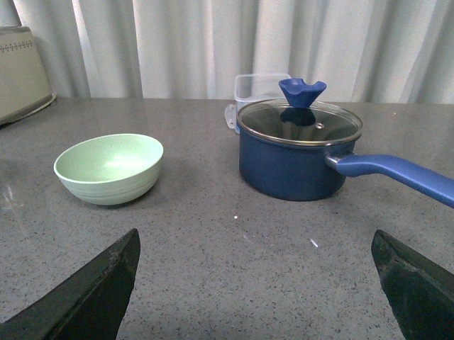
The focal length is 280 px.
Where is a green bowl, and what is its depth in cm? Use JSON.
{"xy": [108, 168], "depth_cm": 42.5}
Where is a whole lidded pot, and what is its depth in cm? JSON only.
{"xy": [297, 153], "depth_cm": 33.7}
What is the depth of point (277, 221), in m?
0.346
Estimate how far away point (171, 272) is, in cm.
27.9
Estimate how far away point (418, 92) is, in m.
0.778
